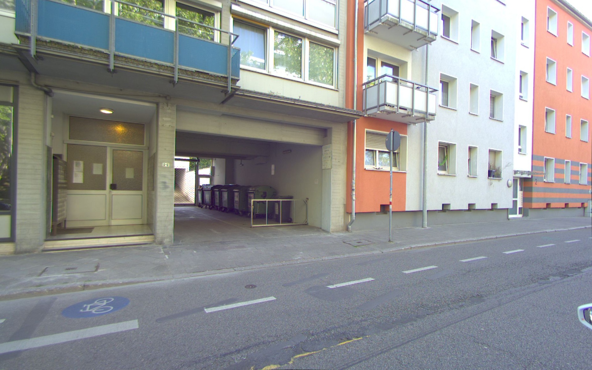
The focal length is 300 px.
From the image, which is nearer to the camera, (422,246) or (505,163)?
(422,246)

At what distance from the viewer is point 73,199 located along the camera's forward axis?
860cm

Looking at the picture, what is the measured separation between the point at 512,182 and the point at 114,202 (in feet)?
63.2

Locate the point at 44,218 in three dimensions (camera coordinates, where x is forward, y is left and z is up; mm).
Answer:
(6841, 5721, -675)

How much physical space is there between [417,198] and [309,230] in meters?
4.99

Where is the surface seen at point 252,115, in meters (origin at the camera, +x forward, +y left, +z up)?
(8.85, 1.34, 2.01)

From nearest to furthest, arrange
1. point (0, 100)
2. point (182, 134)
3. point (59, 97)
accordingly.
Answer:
point (0, 100), point (59, 97), point (182, 134)

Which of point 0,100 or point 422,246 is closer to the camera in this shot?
point 0,100

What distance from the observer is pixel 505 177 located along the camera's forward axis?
15.5 m

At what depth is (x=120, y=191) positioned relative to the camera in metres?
9.18

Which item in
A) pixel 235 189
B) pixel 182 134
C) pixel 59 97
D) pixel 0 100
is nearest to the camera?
pixel 0 100

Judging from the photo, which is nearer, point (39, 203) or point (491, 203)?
point (39, 203)

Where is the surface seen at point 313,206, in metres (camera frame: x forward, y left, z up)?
(11.17, -0.55, -0.69)

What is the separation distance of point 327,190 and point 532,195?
545 inches

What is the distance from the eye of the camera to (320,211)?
413 inches

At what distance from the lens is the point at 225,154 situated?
52.7 feet

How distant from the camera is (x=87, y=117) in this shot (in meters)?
8.73

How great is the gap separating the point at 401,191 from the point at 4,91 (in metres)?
11.4

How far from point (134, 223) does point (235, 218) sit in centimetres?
401

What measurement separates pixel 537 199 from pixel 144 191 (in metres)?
20.0

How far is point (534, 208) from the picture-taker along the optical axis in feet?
57.2

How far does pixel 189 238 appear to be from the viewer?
791cm

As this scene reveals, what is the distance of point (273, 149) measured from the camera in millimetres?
14036
